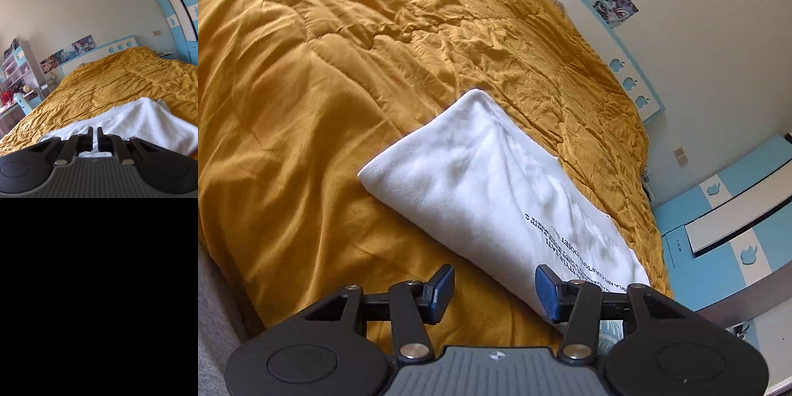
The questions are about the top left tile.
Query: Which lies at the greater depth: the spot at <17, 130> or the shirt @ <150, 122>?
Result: spot at <17, 130>
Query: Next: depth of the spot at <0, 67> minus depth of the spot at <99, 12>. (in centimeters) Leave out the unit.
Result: 27.2
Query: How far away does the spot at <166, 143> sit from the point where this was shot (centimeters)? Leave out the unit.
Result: 16.5
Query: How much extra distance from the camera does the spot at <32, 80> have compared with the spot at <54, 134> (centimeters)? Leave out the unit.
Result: 170.5
